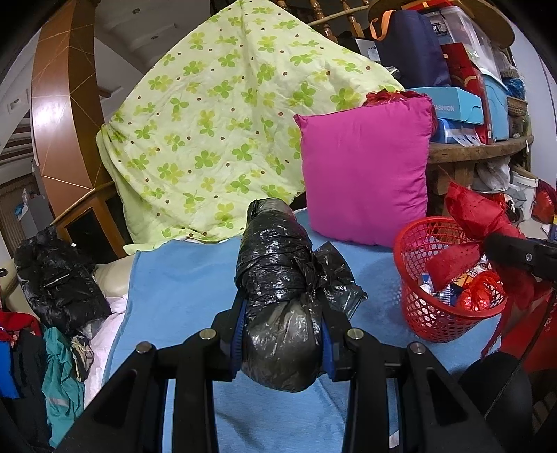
<question>Depth of the magenta square cushion at (365,174) from the viewer?</question>
<answer>It's roughly 44.3cm from the lens.</answer>
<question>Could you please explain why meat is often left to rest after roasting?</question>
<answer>Resting lets the juices settle back through the meat, so less is lost when it is carved.</answer>
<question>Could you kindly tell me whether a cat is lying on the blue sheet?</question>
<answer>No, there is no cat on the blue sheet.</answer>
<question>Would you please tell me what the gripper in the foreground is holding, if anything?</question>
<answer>The gripper is holding a crumpled, shiny black bundle that looks like a plastic bag.</answer>
<question>Estimate depth: the green clover-print quilt at (216,122).</question>
<answer>Looks like 94.5cm.</answer>
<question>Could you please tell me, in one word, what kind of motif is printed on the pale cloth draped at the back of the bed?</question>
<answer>Leaves</answer>
